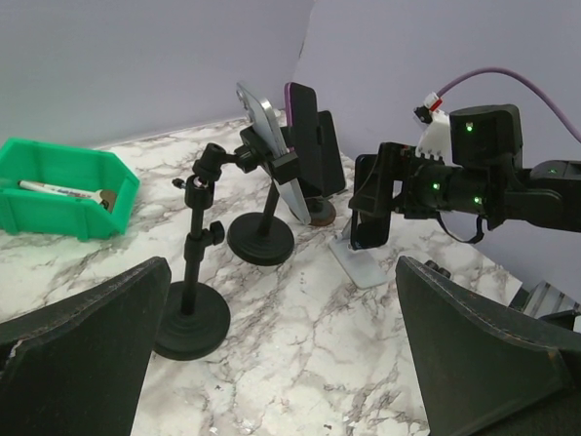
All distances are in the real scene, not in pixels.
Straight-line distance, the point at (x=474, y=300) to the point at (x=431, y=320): 17 millimeters.
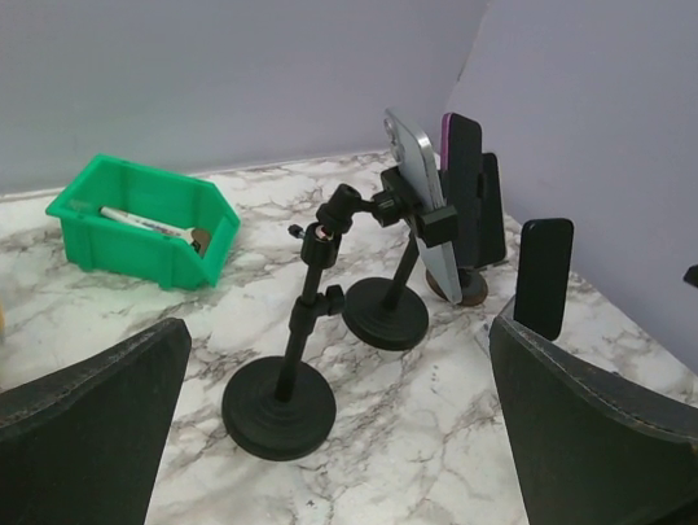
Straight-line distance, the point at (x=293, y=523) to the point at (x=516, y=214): 697 millimeters.
